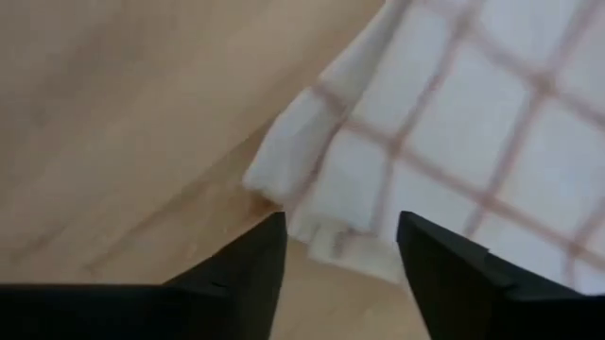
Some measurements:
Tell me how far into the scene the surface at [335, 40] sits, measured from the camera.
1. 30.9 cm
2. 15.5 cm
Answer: 2
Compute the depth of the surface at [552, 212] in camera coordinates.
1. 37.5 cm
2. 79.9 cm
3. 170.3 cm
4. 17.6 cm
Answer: 4
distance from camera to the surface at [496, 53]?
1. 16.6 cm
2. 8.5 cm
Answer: 1
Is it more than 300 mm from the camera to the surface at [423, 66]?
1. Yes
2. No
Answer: 2
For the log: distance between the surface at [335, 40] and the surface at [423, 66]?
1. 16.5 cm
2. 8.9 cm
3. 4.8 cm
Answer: 3
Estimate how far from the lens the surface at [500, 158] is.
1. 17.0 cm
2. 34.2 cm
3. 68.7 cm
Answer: 1
